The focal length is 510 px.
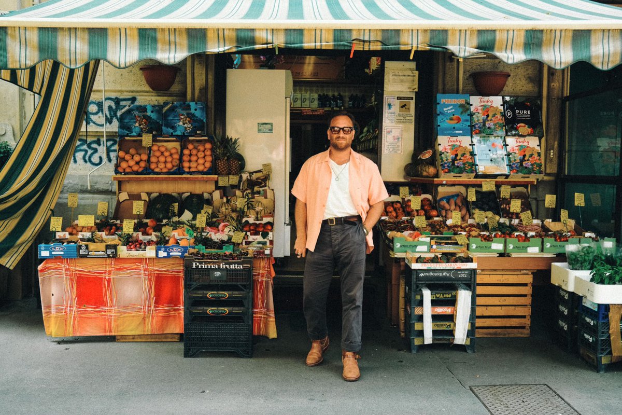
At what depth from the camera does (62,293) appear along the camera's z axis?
4684mm

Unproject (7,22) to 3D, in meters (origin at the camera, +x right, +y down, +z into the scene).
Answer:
(-2.08, -1.27, 3.54)

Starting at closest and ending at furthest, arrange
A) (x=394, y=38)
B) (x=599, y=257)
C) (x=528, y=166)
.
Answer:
(x=394, y=38), (x=599, y=257), (x=528, y=166)

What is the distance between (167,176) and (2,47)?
2.41 metres

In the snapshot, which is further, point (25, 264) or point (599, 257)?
point (25, 264)

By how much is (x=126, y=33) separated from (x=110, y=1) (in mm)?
956

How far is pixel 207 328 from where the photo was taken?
437cm

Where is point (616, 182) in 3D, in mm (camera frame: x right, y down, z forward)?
(3046, -245, 5133)

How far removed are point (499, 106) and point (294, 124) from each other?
5160mm

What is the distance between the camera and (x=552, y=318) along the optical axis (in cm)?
509

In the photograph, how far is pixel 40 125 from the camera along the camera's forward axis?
4941 millimetres

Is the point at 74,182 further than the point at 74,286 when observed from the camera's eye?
Yes

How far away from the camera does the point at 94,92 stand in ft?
20.4

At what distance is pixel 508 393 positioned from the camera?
3.79 m

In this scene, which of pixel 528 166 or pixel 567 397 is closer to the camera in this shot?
pixel 567 397

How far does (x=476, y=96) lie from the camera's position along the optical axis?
6094 mm

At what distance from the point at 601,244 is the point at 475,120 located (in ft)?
6.95

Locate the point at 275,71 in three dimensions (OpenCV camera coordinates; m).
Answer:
(-0.44, -1.68, 6.40)

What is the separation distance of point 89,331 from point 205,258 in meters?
1.36

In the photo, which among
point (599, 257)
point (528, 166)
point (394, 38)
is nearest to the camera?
point (394, 38)

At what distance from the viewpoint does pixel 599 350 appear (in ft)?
13.5

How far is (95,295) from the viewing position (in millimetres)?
4703

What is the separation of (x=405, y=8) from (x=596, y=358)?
3.19 meters
